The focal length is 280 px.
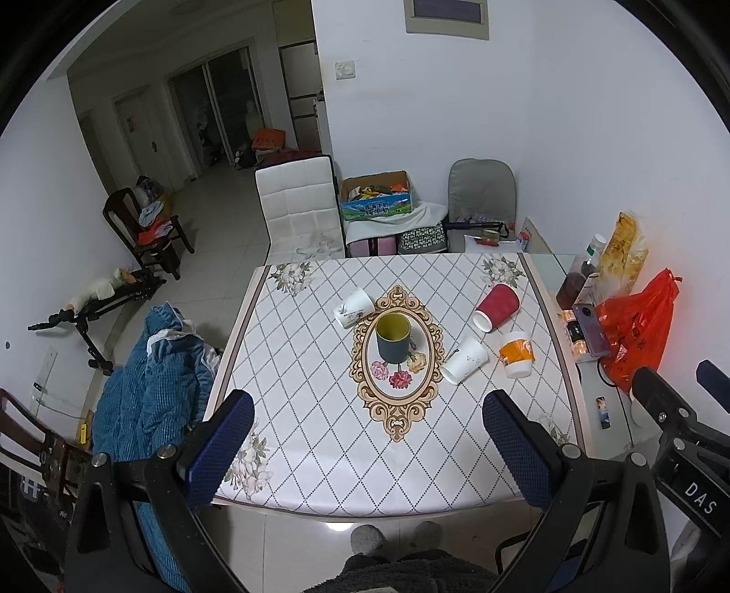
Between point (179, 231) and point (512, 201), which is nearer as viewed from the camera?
point (512, 201)

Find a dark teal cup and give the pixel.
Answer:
(393,339)

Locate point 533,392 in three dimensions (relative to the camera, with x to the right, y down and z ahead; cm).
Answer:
(35.6, 18.0, 51.4)

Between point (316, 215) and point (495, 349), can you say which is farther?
point (316, 215)

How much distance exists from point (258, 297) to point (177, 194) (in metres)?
4.143

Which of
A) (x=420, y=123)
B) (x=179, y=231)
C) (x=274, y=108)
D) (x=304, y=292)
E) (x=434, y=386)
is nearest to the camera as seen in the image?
(x=434, y=386)

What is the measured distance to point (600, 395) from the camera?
0.490 meters

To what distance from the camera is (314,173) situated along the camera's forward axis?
126.2cm

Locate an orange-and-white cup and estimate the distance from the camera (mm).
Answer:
(517,354), 524 mm

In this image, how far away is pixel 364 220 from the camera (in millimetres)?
1366

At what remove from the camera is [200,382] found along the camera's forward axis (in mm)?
959

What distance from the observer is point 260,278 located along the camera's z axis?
2.738 ft

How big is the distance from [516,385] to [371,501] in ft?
1.250

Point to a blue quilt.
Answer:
[151, 392]

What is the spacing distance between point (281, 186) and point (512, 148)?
1201mm

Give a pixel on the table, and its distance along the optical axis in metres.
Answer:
(320,447), 0.501 metres

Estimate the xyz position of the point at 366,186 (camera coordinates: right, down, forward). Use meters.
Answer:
(-0.014, -0.646, 1.372)

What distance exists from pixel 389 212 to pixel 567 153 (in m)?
0.879

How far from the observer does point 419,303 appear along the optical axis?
2.309 feet

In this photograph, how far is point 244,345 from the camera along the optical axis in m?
0.674

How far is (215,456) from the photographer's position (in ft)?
0.248

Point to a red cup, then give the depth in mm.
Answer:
(497, 307), 604 mm
